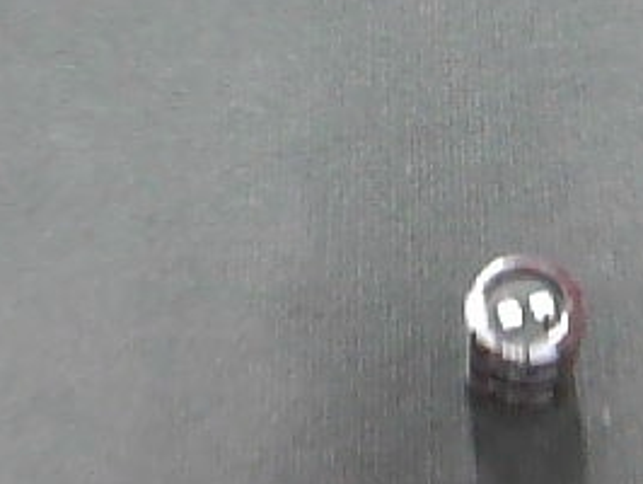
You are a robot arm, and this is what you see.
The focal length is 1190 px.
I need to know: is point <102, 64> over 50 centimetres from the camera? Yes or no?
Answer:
No
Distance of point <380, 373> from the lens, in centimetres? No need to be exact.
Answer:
Around 34 centimetres.
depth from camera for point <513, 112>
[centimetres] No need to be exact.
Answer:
Close to 38 centimetres.
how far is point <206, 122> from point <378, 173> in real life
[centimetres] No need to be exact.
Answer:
Estimated: 6 centimetres.
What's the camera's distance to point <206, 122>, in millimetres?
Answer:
Estimated at 390 millimetres.
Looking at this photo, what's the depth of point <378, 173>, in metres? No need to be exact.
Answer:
Somewhere near 0.38 metres.
